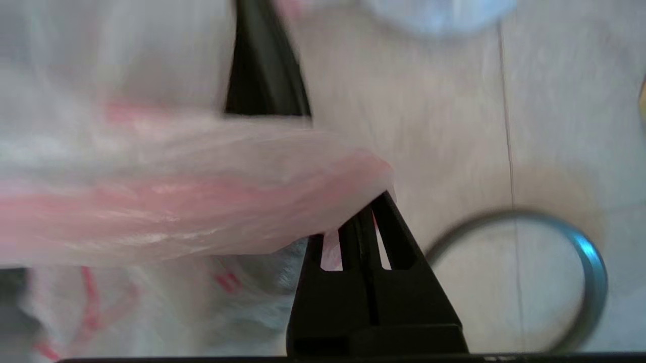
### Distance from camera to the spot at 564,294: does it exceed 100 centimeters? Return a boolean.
false

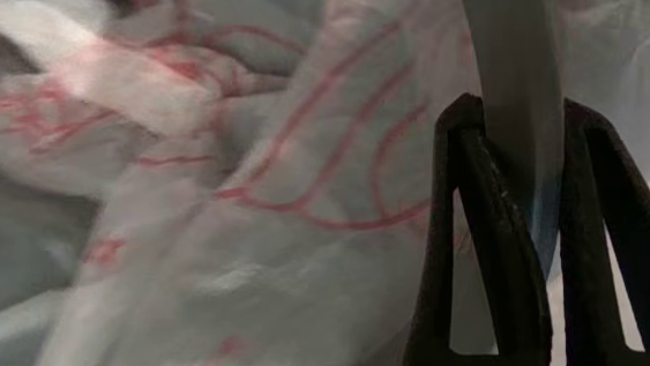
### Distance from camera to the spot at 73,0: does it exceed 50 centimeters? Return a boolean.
false

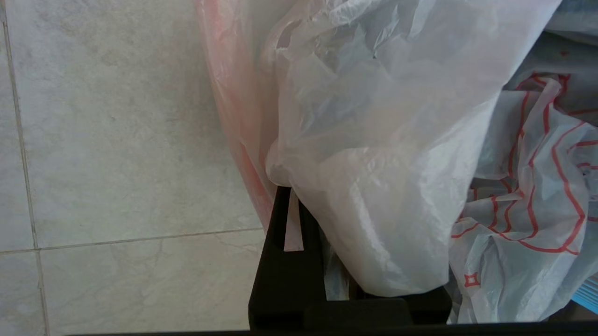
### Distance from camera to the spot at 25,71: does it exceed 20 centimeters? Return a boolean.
true

